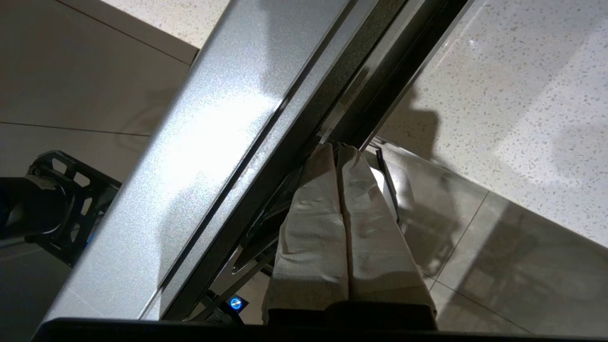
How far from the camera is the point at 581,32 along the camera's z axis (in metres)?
0.284

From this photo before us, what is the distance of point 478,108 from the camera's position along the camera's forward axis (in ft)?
1.017

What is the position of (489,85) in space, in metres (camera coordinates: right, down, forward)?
(0.187, -0.087, 0.306)

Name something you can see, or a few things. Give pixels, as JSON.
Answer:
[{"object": "door", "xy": [190, 156]}]

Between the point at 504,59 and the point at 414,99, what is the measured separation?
0.092 metres

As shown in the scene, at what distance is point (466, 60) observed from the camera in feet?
1.016

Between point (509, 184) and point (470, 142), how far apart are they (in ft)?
0.187

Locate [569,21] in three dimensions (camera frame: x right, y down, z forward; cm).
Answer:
(25.1, -14.2, 28.6)

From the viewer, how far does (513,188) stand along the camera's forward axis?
1.000 feet

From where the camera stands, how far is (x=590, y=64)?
0.284 meters

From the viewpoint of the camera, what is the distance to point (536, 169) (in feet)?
0.983

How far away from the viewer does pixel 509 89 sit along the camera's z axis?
11.87 inches

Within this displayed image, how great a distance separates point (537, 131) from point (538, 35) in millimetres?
92

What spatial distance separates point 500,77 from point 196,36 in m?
0.350

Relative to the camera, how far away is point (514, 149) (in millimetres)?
303
